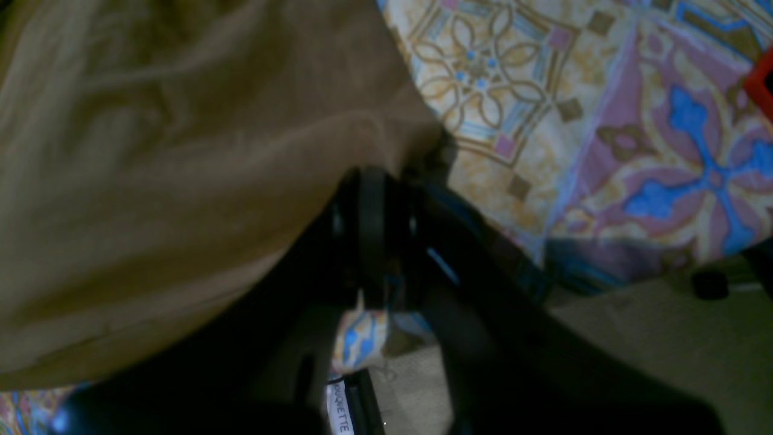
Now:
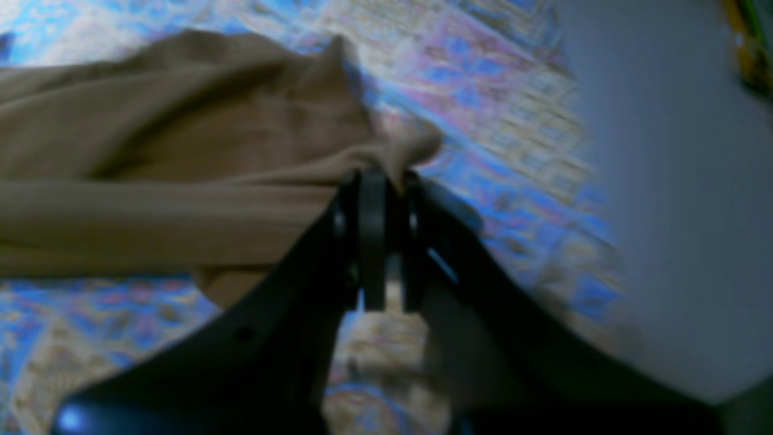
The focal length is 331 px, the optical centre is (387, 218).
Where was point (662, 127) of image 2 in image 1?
out of view
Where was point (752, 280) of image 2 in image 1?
out of view
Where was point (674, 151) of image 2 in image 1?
out of view
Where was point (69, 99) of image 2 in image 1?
out of view
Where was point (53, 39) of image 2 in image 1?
out of view
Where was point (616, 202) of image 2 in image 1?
out of view
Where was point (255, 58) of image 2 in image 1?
out of view
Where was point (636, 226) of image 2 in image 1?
out of view
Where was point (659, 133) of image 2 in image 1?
out of view
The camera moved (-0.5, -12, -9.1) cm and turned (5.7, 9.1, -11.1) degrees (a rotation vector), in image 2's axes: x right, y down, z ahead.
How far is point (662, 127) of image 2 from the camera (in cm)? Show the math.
Same point in image 1: out of view, so can't triangulate
Depth ≈ 26.0 cm
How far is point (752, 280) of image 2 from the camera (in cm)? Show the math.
Same point in image 1: out of view, so can't triangulate
Depth ≈ 24.5 cm
